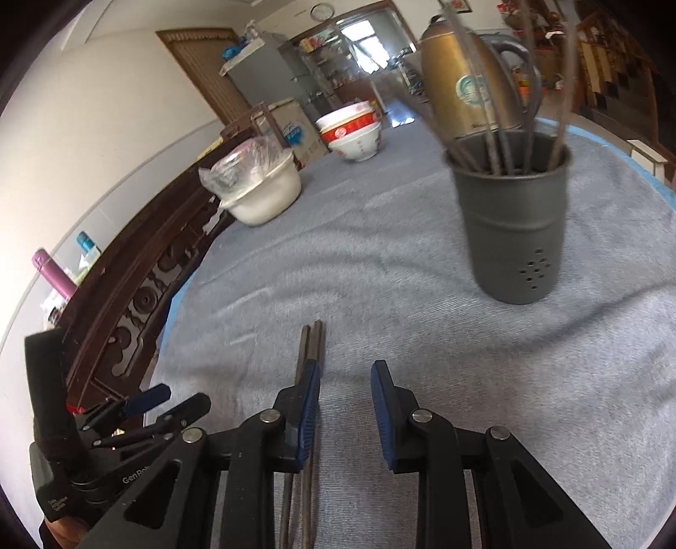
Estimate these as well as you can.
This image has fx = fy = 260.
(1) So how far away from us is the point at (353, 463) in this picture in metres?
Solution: ~0.139 m.
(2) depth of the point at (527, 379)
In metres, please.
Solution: ~0.119 m.
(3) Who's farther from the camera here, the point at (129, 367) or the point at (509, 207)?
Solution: The point at (129, 367).
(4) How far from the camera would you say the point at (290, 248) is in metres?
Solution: ~0.352 m.
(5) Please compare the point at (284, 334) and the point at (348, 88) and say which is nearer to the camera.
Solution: The point at (284, 334).
